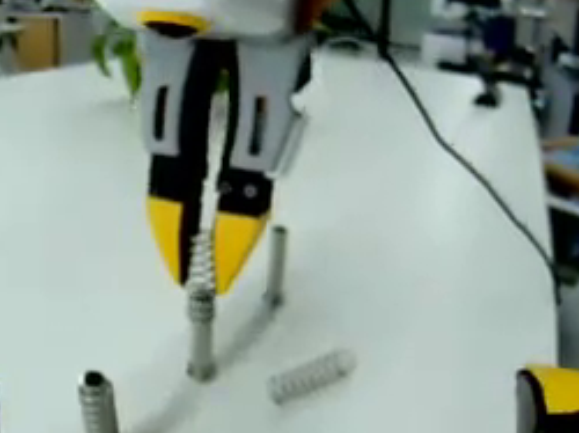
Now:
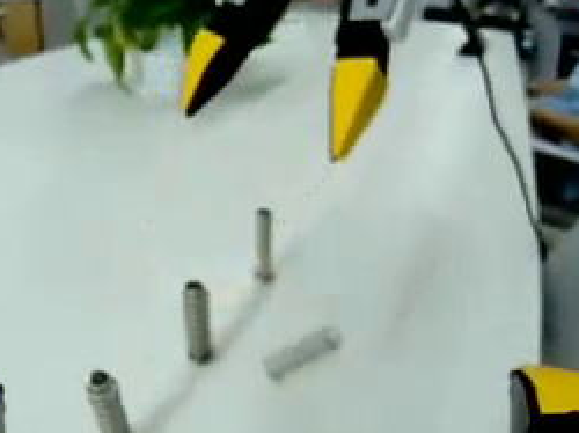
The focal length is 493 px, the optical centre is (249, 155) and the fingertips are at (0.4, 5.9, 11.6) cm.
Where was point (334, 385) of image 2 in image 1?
[342, 413]
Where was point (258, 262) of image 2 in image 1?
[268, 281]
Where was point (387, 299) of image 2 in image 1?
[399, 330]
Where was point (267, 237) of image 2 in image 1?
[280, 255]
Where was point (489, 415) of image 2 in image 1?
out of view
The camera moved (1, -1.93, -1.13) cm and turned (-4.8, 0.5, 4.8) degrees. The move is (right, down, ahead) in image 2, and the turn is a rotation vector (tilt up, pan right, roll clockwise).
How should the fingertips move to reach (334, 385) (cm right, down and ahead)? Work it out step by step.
In image 1: (342, 413)
Lens distortion: too large to triangulate
Depth ≈ 26.6 cm
Right of the camera ≈ 5.0 cm
Down from the camera ≈ 13.6 cm
Offset = (right, down, depth) - fingertips = (5.0, 13.6, 26.6) - (0.4, 5.9, 11.6) = (4.6, 7.7, 15.0) cm
Would the fingertips close on that exact spot? no
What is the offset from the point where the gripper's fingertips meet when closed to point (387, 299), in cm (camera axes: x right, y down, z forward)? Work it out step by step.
In image 1: (399, 330)
Lens distortion: too large to triangulate
Depth ≈ 33.6 cm
Right of the camera ≈ 10.0 cm
Down from the camera ≈ 10.5 cm
Offset = (right, down, depth) - fingertips = (10.0, 10.5, 33.6) - (0.4, 5.9, 11.6) = (9.6, 4.6, 22.0) cm
Would the fingertips close on that exact spot? no
